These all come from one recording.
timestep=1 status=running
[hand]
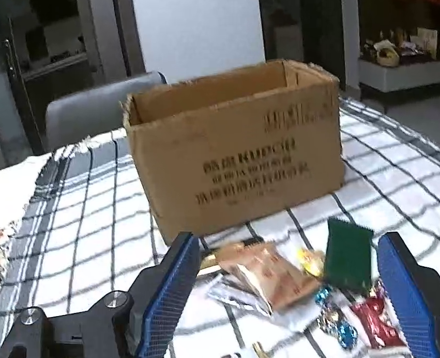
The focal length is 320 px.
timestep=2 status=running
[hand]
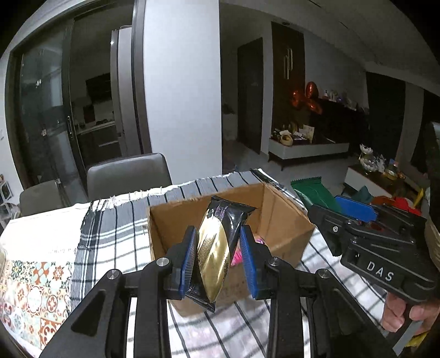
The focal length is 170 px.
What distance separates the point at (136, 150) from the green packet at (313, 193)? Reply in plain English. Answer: About 1.455 meters.
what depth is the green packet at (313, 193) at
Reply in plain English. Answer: Close to 0.156 meters.
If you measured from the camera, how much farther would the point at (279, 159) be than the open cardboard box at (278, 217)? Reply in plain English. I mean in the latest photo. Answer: Roughly 2.124 meters farther from the camera.
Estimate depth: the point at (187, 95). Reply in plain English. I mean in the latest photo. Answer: 1.143 meters, roughly.
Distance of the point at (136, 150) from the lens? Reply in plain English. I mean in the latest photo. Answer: 1.326 meters from the camera.
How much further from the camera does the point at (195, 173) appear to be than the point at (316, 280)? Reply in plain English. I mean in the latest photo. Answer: 1.448 meters.
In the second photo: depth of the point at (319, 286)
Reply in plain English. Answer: About 0.056 meters from the camera.
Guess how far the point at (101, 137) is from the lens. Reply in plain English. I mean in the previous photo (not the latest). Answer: Around 0.760 meters.
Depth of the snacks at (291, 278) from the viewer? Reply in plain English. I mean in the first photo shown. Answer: It's 0.264 meters away.
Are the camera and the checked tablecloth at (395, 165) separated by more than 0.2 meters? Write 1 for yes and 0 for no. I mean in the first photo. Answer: 1
